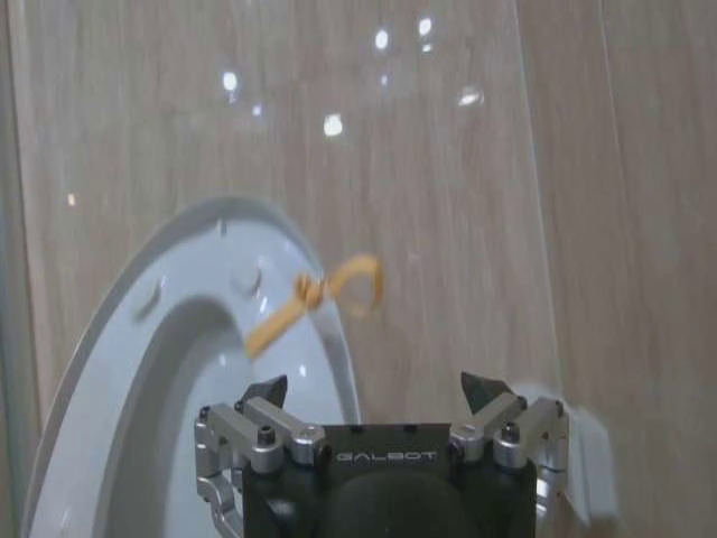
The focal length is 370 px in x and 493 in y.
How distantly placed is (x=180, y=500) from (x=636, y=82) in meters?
0.64

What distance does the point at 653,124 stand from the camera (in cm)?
39.8

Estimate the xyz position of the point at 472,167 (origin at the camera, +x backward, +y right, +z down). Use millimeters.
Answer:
(-653, 200, -148)

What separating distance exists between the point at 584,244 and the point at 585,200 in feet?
0.18

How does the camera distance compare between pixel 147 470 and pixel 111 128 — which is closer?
pixel 147 470

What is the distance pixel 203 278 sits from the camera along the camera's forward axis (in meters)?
0.43

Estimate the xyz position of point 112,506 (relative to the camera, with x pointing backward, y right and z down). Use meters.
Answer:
(-0.382, -0.264, 0.182)

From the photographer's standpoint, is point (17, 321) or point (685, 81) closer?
point (685, 81)

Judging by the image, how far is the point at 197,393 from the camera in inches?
17.10

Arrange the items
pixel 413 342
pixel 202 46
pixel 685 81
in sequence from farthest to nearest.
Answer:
pixel 202 46 → pixel 413 342 → pixel 685 81

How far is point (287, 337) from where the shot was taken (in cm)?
37.9

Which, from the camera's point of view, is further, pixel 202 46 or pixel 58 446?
pixel 202 46

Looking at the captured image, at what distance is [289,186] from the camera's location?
27.96 inches

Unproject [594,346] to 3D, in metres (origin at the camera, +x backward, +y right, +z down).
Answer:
(-0.562, 0.363, 0.081)

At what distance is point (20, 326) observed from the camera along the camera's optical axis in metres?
0.77

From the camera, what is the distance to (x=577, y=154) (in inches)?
22.27

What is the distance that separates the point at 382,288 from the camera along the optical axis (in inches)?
26.10

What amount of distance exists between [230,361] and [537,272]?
500 mm

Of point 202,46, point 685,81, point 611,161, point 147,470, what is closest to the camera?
point 685,81

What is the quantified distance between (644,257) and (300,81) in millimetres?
612

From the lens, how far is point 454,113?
2.190ft

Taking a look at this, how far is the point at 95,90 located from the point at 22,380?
0.50m

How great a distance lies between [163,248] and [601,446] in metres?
0.60
